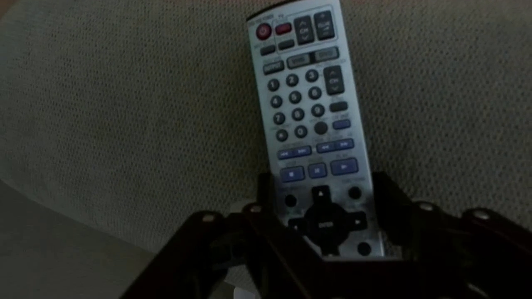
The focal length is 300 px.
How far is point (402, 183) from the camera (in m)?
0.166
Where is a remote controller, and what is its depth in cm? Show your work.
Location: (324, 206)
Opposite edges: (266, 139), (361, 124)
Span in pixels = √((361 - 266)² + (139 - 124)²) = 96 px
True span ≈ 4.9 cm
Depth = focal length × true span / span in pixels = 300 × 4.9 / 96 = 15.3 cm
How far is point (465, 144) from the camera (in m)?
0.161
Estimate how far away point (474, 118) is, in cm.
16.2
